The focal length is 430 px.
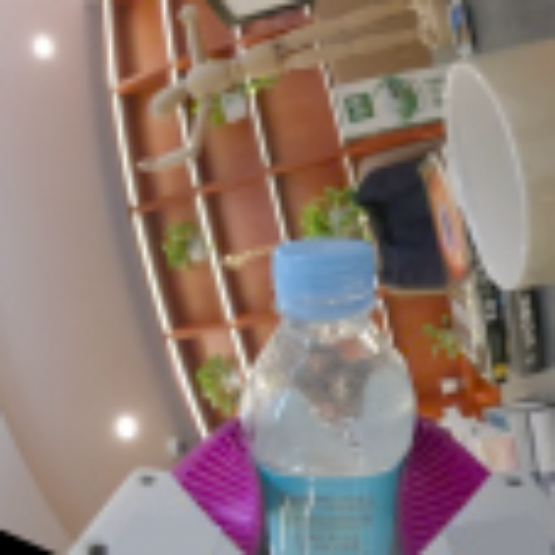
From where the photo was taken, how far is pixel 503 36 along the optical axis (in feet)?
0.756

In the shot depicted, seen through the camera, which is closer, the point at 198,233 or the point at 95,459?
the point at 95,459

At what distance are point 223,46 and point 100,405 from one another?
6.843 ft

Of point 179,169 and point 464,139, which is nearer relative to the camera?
point 464,139

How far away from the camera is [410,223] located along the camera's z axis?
0.956 m

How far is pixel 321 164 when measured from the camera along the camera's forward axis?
2.317m

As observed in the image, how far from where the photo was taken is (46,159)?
6.494ft

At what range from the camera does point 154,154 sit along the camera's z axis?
2.518 m

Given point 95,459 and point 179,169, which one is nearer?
point 95,459

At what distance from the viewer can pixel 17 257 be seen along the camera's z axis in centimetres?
171.7

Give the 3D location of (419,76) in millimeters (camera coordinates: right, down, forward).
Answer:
(133, -192, 362)

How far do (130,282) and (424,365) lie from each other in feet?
6.055

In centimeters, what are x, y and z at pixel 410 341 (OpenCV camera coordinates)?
(76.2, 38.3, 240.5)

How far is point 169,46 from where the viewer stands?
2269 millimetres

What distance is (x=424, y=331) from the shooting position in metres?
2.311

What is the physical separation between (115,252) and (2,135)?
101.4 centimetres

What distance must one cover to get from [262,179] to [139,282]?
3.188 ft

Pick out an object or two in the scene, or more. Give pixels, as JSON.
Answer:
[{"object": "clear plastic water bottle", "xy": [331, 419]}]
